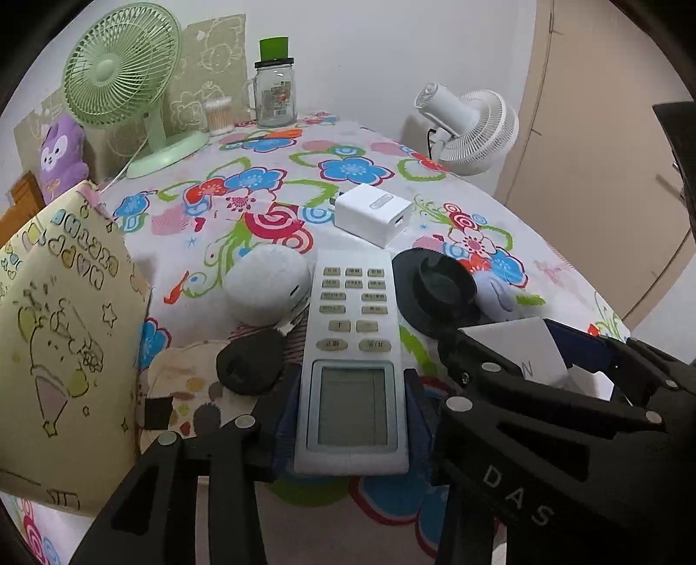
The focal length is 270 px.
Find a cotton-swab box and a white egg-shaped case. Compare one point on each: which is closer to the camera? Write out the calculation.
Cotton-swab box: pixel (218, 114), depth ≈ 37.4 cm
White egg-shaped case: pixel (268, 284), depth ≈ 13.8 cm
Compare the depths: 13.8 < 37.4
Closer: white egg-shaped case
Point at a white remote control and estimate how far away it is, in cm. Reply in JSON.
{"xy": [353, 304], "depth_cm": 13.1}
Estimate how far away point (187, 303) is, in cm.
15.1
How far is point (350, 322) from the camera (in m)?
0.124
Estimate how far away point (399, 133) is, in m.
0.689
